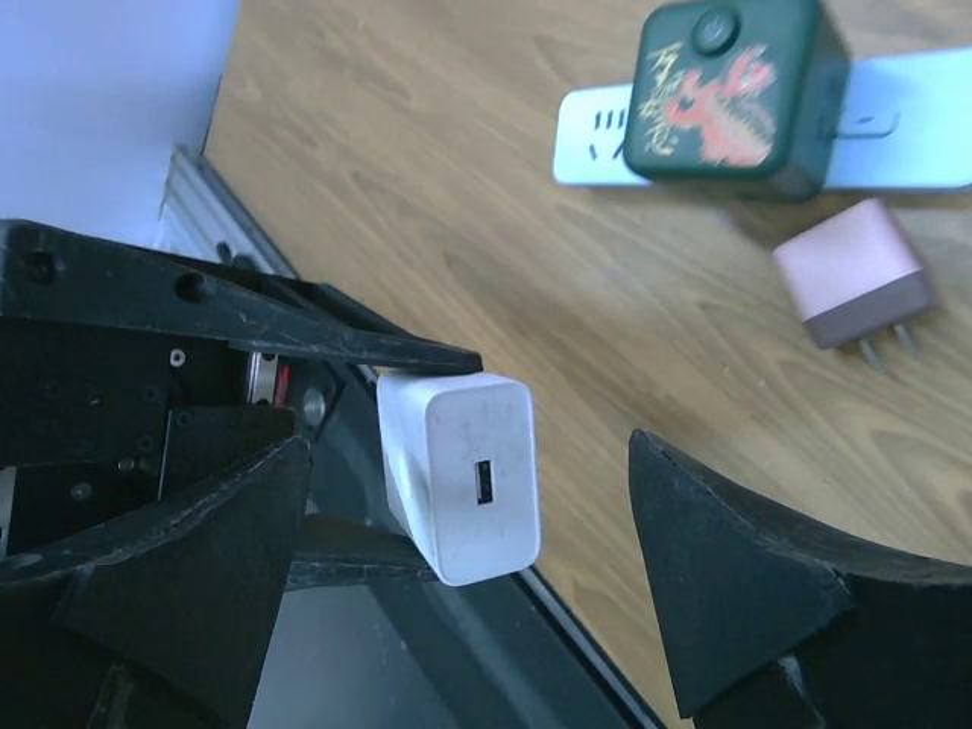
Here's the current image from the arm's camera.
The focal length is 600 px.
x, y, z in mm of the dark green cube adapter relative to the camera (x right, y down, z forward)?
(77, -88, 182)

State the position of the white power strip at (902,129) relative to the fingertips of the gripper as x, y, z values in mm, with the camera axes being x right, y down, z forward.
(147, -101, 54)

Tell me where the white charger is, measured from the fingertips: x, y, z in mm, camera axes x right, y down, z forward.
(-3, -2, 9)

